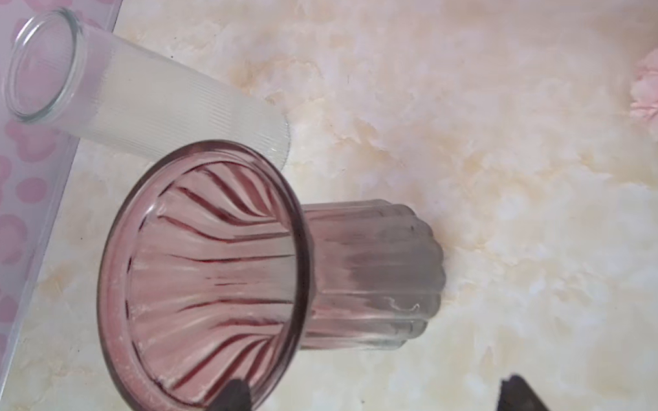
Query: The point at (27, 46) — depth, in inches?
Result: 10.8 inches
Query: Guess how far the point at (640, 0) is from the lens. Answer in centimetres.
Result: 28.7 centimetres
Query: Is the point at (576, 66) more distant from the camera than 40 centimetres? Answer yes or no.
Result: no
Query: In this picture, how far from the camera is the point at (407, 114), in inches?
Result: 14.3 inches
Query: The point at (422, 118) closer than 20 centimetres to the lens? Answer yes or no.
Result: no
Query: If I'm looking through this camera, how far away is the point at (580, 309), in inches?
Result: 11.4 inches
